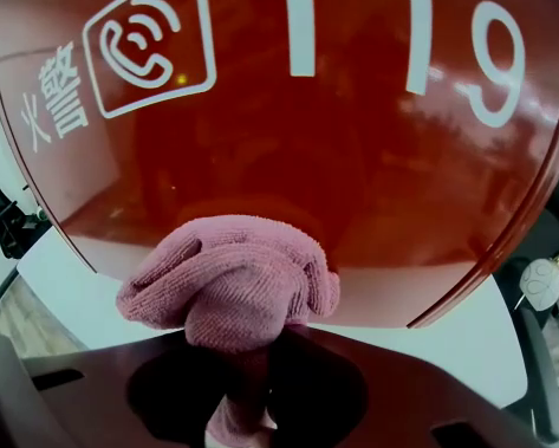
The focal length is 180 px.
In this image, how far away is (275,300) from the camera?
0.253 ft

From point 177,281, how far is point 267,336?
0.05 metres

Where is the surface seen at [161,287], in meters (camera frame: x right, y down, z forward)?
(-0.057, 0.031, 0.073)

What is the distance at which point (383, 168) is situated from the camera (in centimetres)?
8.5

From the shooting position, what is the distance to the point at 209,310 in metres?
0.07

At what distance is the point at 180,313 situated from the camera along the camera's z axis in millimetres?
77

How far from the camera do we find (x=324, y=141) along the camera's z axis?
0.08m

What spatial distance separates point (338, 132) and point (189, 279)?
0.318ft

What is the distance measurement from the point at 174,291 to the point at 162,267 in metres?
0.02

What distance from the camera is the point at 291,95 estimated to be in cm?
7.1

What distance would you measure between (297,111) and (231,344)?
0.353 feet

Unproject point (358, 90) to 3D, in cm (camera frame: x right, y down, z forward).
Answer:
(3.6, -5.7, 6.6)

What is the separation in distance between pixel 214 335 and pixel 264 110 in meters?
0.10

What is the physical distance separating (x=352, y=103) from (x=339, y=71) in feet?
0.05

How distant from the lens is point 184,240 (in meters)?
0.09

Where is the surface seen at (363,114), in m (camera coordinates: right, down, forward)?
(0.038, -0.049, 0.071)

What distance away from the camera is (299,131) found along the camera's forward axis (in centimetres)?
8.0

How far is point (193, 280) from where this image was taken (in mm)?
74
